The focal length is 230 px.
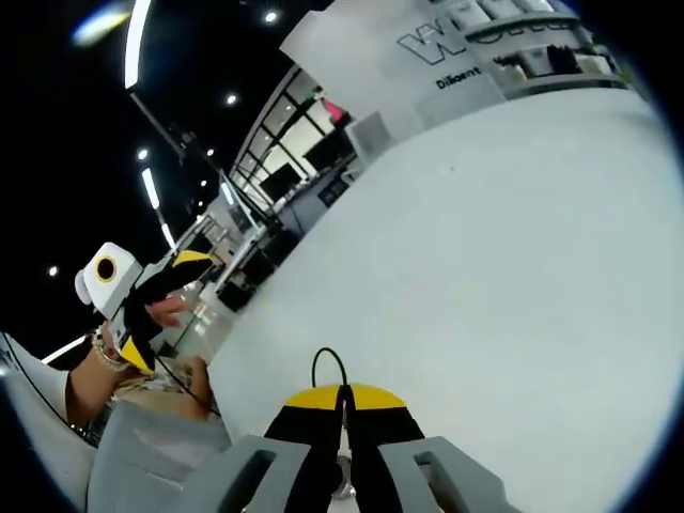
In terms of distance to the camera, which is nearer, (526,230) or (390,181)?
(526,230)

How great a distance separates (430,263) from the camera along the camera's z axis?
24.6 centimetres

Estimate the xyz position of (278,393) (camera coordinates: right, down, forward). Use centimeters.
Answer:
(-8.4, 15.4, 24.7)

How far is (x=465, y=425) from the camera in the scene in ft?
0.347

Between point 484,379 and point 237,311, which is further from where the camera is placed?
point 237,311

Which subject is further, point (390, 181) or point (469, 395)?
point (390, 181)

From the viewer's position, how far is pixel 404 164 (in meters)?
0.620

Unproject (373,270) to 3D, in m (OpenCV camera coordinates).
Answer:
(0.040, -0.001, 0.312)

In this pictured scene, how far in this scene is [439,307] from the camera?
7.68 inches

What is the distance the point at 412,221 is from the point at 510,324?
238 mm

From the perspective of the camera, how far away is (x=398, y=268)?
0.916 feet

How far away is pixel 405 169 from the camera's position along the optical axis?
22.64 inches

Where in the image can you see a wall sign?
[433,44]

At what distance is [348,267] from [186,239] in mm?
5329

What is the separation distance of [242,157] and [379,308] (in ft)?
15.999

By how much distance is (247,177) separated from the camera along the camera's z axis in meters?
4.342

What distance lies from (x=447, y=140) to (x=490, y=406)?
0.689m

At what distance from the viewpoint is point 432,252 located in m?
0.256
